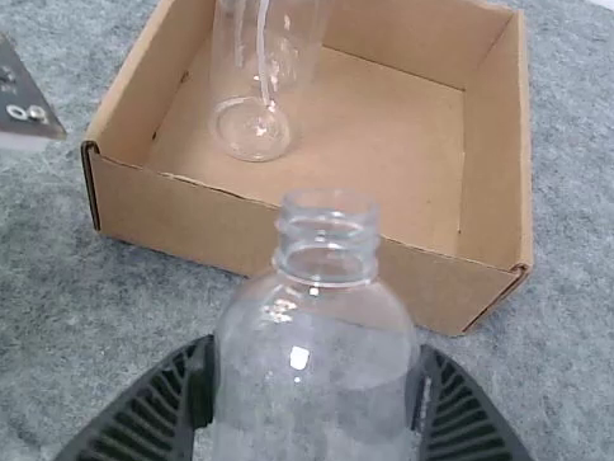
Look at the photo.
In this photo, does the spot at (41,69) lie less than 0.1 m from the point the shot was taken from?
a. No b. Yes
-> a. No
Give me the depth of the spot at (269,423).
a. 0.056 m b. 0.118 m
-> b. 0.118 m
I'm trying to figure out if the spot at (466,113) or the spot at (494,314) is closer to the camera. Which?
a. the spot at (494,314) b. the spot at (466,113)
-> a. the spot at (494,314)
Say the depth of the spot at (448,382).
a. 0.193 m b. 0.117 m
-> b. 0.117 m
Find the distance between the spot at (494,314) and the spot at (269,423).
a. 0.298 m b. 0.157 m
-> b. 0.157 m
